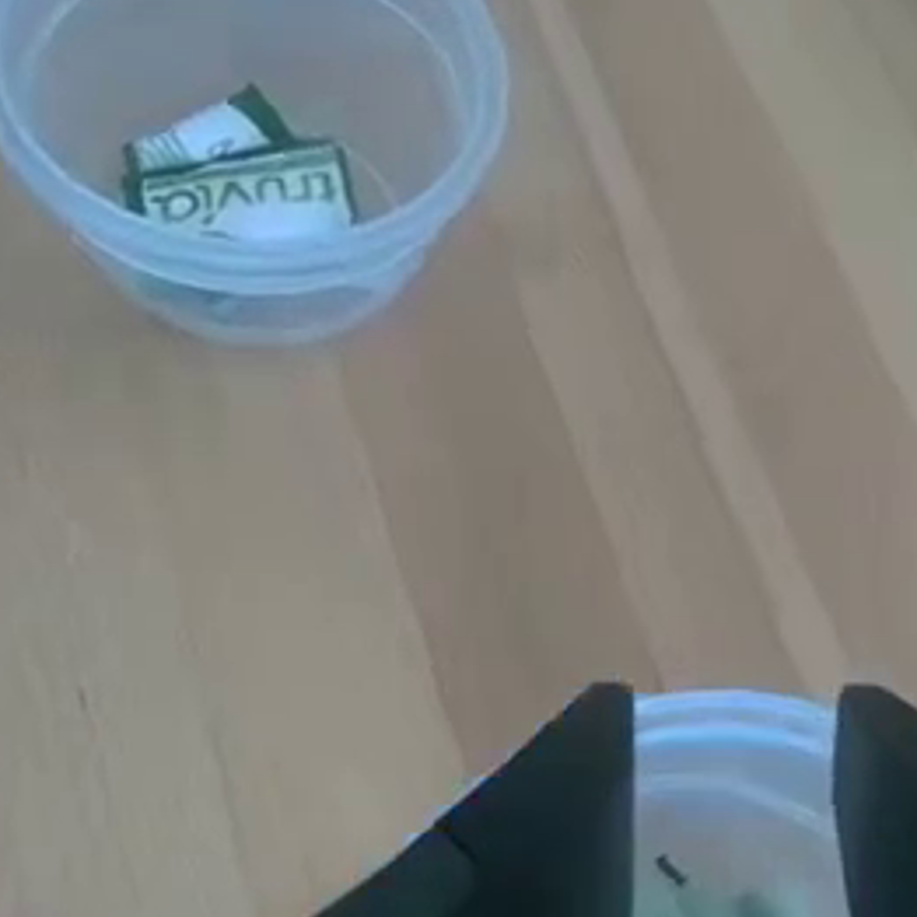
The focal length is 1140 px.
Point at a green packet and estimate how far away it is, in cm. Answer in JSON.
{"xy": [236, 127], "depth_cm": 27.6}
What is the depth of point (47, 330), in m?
0.255
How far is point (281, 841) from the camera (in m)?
0.223
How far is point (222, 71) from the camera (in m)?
0.276
